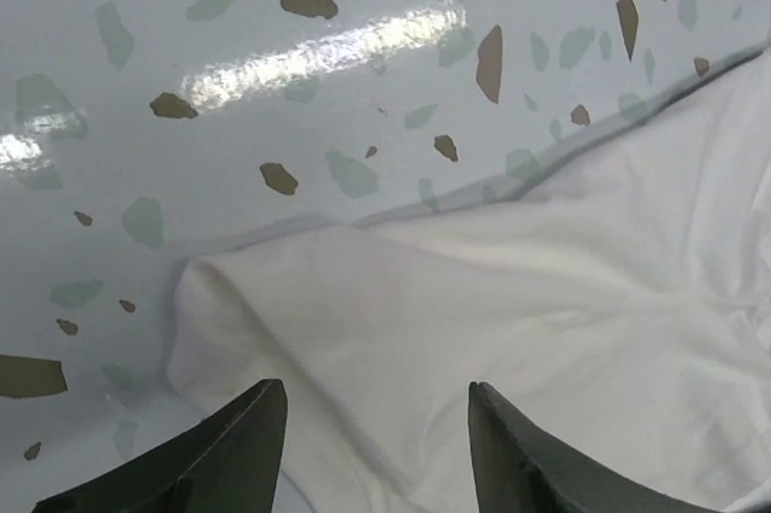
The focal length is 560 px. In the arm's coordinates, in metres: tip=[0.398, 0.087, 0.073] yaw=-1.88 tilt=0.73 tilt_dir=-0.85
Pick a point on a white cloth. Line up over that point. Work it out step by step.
White cloth: at (657, 305)
Where the gripper would land: (310, 330)
Error right in the image: about 0.185 m
Error up in the image: about -0.011 m (measured in the arm's xy plane; from this camera angle, the point appears above the landing spot)
Image right, in the arm's axes = (cos(yaw), sin(yaw)) = (cos(-1.88), sin(-1.88)) = (-0.304, -0.953)
Image up, in the arm's axes = (-sin(yaw), cos(yaw)) = (0.953, -0.304)
Move = error right * image right + error up * image up = 0.185 * (-0.304, -0.953) + (-0.011) * (0.953, -0.304) = (-0.067, -0.173) m
New position = tip + move = (0.398, 0.087) + (-0.067, -0.173) = (0.331, -0.086) m
Length of the move = sqrt((-0.067)^2 + (-0.173)^2) = 0.186 m
Already lined up (within 0.02 m)? 0.186 >= 0.02, so no
